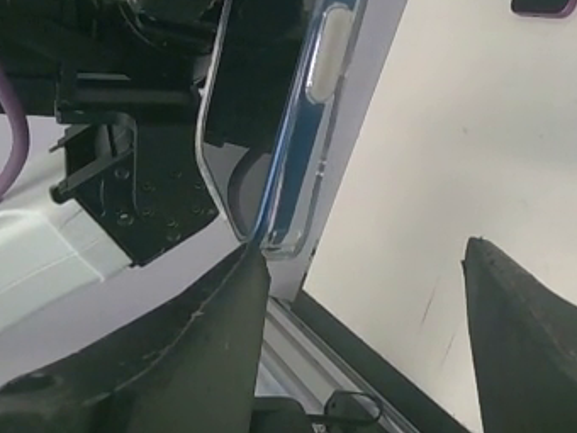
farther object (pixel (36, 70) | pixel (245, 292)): pixel (36, 70)
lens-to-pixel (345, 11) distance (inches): 5.1
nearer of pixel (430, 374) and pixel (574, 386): pixel (574, 386)
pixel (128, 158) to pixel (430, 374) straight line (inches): 13.3
